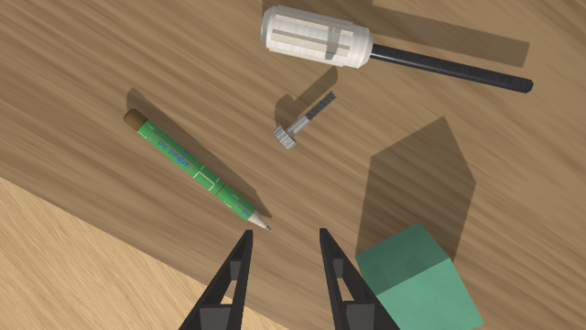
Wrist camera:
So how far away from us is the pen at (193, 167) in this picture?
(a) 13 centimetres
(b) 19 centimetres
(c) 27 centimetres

(b) 19 centimetres

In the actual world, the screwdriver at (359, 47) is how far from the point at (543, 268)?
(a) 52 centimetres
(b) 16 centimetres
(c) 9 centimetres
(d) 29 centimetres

(b) 16 centimetres

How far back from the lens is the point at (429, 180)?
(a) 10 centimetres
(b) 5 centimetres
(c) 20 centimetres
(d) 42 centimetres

(c) 20 centimetres

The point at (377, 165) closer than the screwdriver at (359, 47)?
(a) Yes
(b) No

(b) No

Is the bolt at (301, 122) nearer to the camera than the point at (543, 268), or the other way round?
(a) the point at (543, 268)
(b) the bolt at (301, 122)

(b) the bolt at (301, 122)

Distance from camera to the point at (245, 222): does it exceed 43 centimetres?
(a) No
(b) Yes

(a) No

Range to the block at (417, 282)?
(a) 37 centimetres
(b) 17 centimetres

(b) 17 centimetres

